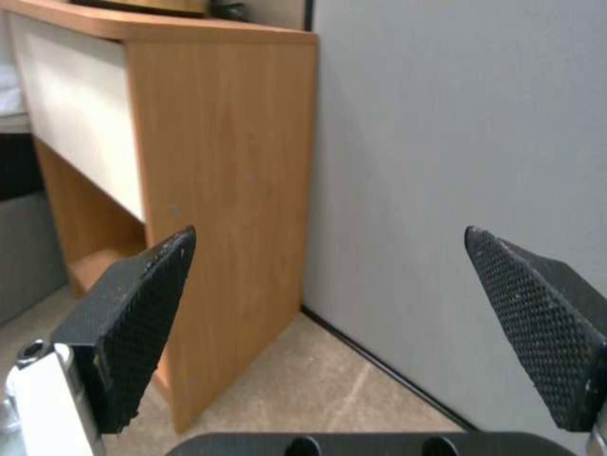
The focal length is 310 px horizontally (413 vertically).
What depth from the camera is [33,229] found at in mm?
616

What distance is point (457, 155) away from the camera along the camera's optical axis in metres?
0.466

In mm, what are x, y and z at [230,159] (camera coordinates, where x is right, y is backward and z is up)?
(-106, -444, 73)

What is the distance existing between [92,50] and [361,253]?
49.1 centimetres

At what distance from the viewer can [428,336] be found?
595 millimetres

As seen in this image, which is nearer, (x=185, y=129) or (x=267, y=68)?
(x=185, y=129)

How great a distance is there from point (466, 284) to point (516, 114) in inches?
8.52

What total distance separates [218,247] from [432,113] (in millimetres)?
362

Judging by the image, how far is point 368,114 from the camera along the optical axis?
1.743ft

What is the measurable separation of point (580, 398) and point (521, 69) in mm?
424

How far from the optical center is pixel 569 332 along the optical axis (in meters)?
0.076

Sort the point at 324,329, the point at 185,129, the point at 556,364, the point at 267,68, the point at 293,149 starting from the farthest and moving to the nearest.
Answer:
1. the point at 324,329
2. the point at 293,149
3. the point at 267,68
4. the point at 185,129
5. the point at 556,364

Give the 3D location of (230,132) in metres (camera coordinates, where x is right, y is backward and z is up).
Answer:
(-0.103, -0.431, 0.100)

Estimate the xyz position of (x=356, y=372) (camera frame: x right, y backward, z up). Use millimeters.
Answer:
(108, -630, -222)

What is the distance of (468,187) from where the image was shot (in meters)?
0.471

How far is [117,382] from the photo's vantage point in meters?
0.075

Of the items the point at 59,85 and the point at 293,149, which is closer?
the point at 59,85

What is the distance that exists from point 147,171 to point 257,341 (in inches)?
14.48

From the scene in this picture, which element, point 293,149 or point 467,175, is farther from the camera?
point 293,149

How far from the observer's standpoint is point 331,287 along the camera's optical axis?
2.307 feet

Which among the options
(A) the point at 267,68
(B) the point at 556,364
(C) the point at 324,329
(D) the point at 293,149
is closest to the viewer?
(B) the point at 556,364

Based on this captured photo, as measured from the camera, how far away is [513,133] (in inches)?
16.44

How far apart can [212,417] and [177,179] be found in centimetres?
32.2
